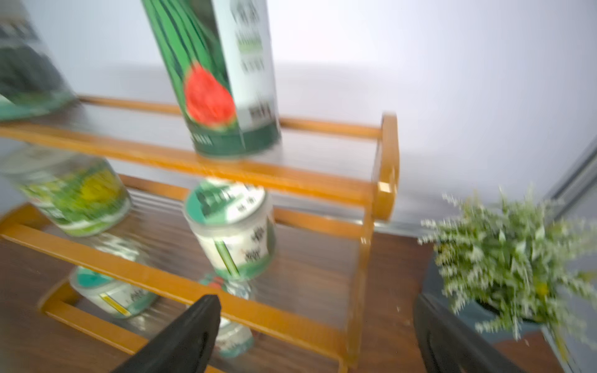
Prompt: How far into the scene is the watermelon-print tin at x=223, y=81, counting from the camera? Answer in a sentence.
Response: The range from the camera to the watermelon-print tin at x=223, y=81 is 13.0 centimeters.

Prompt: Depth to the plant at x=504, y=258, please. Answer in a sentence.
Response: Looking through the camera, the plant at x=504, y=258 is about 22.1 centimeters away.

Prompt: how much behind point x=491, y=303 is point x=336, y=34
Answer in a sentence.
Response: The distance from the camera to point x=336, y=34 exceeds that to point x=491, y=303 by 6.9 centimeters.

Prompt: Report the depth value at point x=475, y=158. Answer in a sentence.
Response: Looking through the camera, point x=475, y=158 is about 35.5 centimeters away.

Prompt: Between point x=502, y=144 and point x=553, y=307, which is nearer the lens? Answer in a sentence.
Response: Between point x=553, y=307 and point x=502, y=144, the lens is nearest to point x=553, y=307.

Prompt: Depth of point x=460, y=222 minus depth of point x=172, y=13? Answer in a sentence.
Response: The additional distance from the camera to point x=460, y=222, beyond point x=172, y=13, is 16.4 centimeters.

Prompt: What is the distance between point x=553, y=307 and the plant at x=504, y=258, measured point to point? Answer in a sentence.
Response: Taking depth into account, point x=553, y=307 and the plant at x=504, y=258 are 5.2 centimeters apart.

